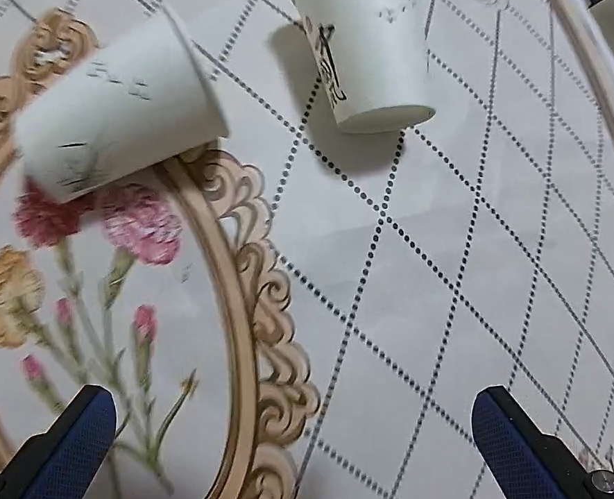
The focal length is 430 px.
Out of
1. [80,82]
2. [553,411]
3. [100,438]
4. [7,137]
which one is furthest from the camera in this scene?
[553,411]

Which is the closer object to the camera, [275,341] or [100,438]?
[100,438]

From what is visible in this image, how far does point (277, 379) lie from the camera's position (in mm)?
213

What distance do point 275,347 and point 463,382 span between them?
4.50 inches

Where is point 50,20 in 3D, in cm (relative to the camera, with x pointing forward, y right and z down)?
(21.5, -16.7, -15.4)

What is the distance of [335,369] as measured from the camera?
0.220m

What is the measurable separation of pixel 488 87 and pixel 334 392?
23.0 cm

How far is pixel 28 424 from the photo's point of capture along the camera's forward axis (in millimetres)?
182

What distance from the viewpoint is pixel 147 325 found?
0.204 meters

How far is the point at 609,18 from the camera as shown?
668 mm

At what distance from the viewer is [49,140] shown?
0.513ft

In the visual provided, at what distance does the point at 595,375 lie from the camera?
0.258m

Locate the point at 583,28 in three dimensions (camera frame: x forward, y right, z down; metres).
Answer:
(0.314, 0.272, -0.219)

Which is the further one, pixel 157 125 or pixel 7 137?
pixel 7 137

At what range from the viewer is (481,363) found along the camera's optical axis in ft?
0.782

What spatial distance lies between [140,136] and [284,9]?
0.145 meters

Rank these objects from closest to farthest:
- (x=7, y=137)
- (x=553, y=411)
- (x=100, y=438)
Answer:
(x=100, y=438), (x=7, y=137), (x=553, y=411)

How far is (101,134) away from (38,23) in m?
0.145

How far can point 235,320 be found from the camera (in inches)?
8.41

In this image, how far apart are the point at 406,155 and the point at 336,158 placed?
0.143 feet

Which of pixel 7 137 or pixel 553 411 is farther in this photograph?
pixel 553 411

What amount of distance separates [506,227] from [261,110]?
169 millimetres

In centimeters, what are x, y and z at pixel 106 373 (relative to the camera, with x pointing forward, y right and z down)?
(19.6, -10.3, 6.3)
